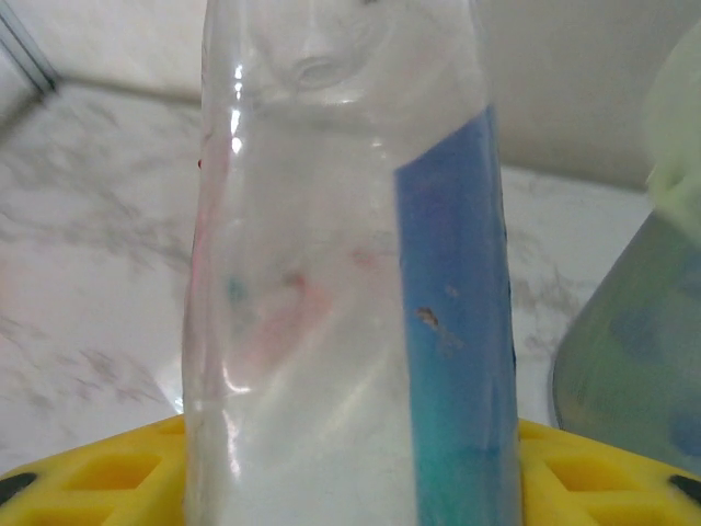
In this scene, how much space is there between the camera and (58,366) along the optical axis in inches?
15.30

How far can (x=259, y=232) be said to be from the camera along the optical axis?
0.08 metres

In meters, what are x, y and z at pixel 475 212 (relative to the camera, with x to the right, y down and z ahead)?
(0.023, -0.010, 0.080)

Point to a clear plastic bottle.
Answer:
(341, 274)

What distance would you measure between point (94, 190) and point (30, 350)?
196 millimetres

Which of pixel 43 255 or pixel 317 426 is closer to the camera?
pixel 317 426

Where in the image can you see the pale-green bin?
(647, 328)

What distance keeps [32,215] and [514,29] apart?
54.2cm

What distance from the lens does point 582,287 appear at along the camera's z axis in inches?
15.54

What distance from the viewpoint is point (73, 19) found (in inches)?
21.19

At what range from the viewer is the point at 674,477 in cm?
6.3

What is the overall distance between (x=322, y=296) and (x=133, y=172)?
522mm

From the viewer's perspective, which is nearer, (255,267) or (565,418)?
(255,267)

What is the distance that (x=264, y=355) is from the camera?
0.07 metres

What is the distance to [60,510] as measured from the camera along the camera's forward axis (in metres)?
0.06

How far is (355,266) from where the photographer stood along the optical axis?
0.239 feet

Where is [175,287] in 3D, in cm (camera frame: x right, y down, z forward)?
(-17.2, 2.1, 42.4)

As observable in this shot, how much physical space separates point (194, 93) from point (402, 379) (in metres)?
0.61

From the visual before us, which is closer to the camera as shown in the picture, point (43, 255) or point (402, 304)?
point (402, 304)
